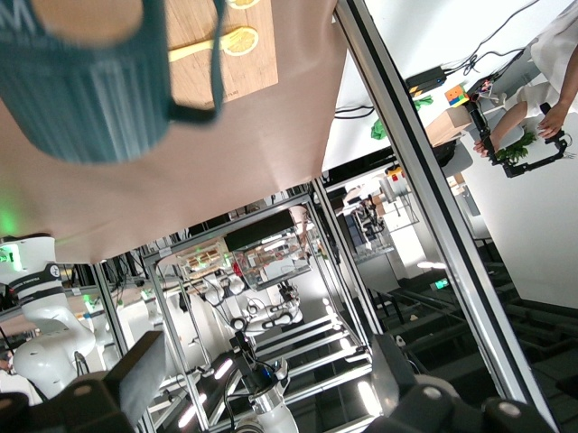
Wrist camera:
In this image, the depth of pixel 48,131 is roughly 7.7 inches.
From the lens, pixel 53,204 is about 34.7 inches away.
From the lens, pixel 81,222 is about 42.7 inches away.
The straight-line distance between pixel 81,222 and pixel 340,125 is 34.9 inches.
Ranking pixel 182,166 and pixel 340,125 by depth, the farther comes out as pixel 340,125.
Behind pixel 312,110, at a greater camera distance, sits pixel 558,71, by 22.8 inches.
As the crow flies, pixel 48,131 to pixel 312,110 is 32.5 inches.
